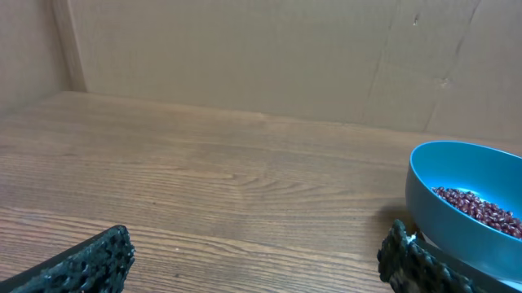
* **gripper approach offset of the bowl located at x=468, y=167:** 9.0 inches
* **left or right from the fingertips to the bowl:** right
